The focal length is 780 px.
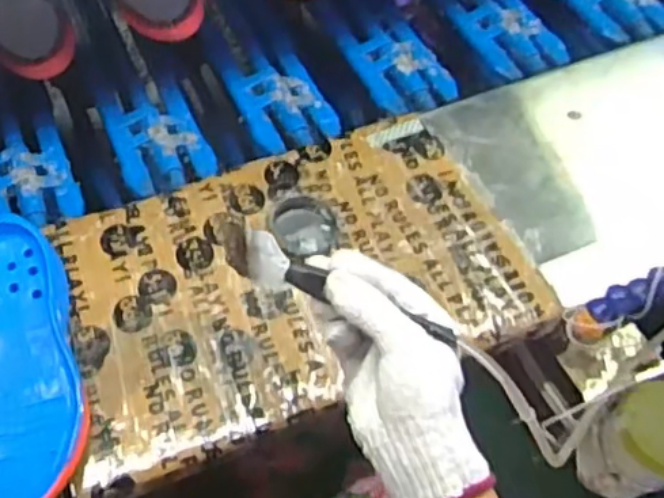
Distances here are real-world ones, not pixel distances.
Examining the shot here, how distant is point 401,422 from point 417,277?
23.0 centimetres

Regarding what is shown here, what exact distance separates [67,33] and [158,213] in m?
0.196

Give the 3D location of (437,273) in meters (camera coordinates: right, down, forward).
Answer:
(0.088, 0.019, 0.709)

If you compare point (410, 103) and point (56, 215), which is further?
point (410, 103)

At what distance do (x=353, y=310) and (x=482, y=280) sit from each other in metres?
0.238

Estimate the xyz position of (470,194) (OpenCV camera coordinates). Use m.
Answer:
(0.124, -0.052, 0.753)

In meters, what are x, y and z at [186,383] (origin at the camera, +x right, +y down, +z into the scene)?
(-0.120, 0.108, 0.633)

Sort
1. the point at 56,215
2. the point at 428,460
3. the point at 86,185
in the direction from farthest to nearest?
the point at 86,185, the point at 56,215, the point at 428,460

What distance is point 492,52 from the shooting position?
904 mm

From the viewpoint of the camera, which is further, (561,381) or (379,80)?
(379,80)

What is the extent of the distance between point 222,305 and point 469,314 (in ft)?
0.685

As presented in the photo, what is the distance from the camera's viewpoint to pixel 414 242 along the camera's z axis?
2.367ft

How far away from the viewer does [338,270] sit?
51.1 centimetres

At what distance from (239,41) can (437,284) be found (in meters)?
0.368

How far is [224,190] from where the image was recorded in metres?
0.723

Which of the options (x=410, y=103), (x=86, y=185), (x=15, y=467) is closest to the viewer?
(x=15, y=467)

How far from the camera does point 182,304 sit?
2.177 ft

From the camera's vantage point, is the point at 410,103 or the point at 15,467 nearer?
the point at 15,467

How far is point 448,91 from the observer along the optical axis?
2.851 ft

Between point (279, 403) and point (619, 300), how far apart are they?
11.05 inches

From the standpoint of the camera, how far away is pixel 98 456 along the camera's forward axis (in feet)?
1.956

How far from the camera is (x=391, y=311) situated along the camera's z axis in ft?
1.654

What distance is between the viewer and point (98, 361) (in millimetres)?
632
